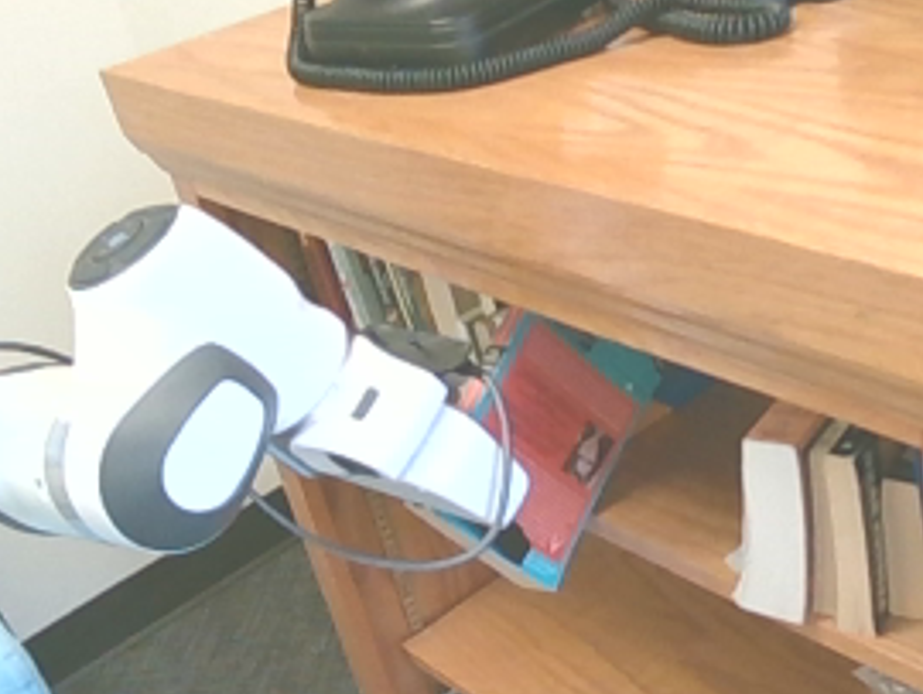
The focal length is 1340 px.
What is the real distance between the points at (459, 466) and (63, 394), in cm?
21.1
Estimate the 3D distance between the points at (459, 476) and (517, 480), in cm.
4.1
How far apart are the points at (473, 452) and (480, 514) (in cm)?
3.7
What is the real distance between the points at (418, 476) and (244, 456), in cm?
10.0
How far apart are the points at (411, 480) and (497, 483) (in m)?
0.052
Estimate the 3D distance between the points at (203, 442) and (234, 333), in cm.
6.3
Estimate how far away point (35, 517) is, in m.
0.715
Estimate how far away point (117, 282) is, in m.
0.667
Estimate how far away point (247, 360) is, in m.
0.703
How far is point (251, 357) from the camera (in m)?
0.711
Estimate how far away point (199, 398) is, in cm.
67.2
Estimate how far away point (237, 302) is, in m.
0.701
